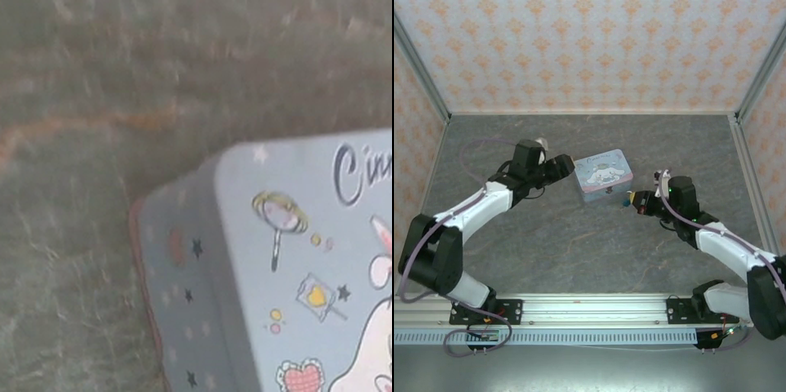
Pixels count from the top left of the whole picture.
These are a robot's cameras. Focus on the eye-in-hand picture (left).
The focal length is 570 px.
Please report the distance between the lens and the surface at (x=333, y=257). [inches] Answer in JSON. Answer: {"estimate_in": 7.6}
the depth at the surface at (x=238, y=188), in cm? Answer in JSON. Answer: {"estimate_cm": 18.0}
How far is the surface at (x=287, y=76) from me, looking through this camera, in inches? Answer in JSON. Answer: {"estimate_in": 11.9}
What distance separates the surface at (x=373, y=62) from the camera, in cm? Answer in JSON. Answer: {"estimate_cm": 34.2}
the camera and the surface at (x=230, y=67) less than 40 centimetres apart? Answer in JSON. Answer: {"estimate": true}
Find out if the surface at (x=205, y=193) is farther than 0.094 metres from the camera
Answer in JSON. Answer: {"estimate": true}
